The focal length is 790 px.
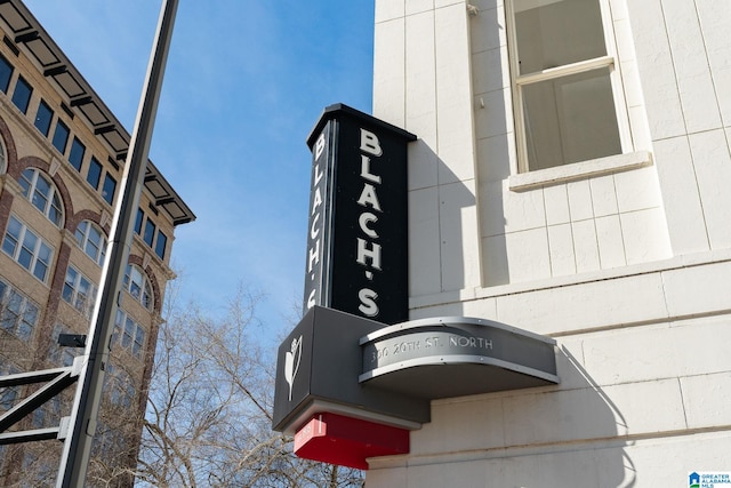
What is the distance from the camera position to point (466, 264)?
8.14 m

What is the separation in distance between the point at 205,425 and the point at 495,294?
13.1m

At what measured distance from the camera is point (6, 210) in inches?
1384

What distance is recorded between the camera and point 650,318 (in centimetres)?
702

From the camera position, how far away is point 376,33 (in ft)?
33.6

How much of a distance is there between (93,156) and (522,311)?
131 ft

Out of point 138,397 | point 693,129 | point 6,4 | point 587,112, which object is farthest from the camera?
point 6,4

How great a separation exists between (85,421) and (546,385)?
394 cm

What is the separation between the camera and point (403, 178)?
351 inches

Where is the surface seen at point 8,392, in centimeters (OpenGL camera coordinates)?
(-1109, -461, -2464)

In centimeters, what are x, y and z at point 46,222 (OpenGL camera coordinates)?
(-1558, 106, -3869)

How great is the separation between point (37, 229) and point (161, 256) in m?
12.2

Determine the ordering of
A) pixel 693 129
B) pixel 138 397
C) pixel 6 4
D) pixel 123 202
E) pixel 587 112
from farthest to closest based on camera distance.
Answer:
pixel 6 4 > pixel 138 397 > pixel 587 112 > pixel 693 129 > pixel 123 202

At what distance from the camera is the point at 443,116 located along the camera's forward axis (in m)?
9.16

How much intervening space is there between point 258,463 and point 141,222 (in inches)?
1207

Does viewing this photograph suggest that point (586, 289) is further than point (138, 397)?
No

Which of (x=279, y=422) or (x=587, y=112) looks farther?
(x=587, y=112)

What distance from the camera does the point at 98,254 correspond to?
4375 centimetres

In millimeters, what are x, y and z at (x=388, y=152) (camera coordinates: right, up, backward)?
(265, 1034, -8969)

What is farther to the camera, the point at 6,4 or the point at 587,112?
the point at 6,4

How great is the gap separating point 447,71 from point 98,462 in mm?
14751

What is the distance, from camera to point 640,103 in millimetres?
8430

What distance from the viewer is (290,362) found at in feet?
24.9
